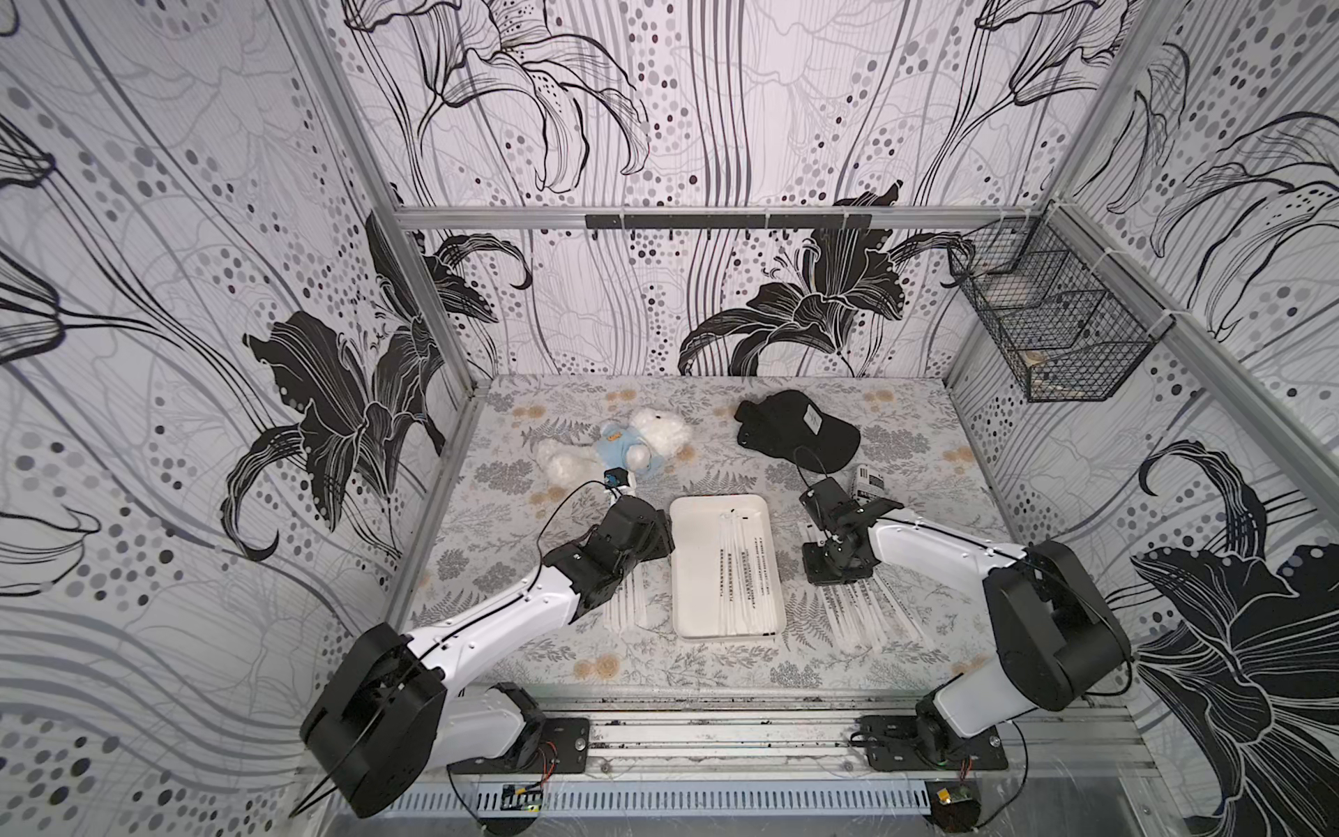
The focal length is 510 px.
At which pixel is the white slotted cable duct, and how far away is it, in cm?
(840, 800), 71.2 cm
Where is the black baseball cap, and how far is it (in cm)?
(789, 425), 107.4 cm
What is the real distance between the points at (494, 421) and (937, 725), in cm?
100.3
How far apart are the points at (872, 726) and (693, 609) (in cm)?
32.1
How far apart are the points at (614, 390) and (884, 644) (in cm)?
77.6
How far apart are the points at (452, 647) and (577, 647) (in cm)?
42.8
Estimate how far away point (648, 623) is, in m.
0.875
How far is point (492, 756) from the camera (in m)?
0.618
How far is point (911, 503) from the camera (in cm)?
102.7
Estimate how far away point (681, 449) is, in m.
1.055
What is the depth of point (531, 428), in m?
1.154
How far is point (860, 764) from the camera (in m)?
0.740
